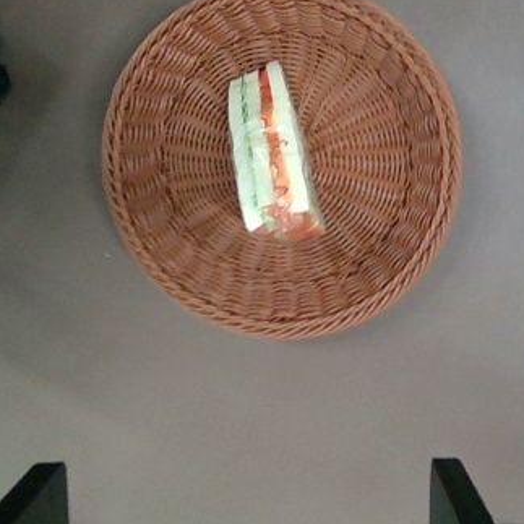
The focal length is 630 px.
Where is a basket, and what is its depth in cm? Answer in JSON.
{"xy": [370, 91], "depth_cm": 53.4}
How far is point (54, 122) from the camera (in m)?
0.566
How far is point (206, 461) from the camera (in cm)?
63.1
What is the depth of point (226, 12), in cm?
49.5
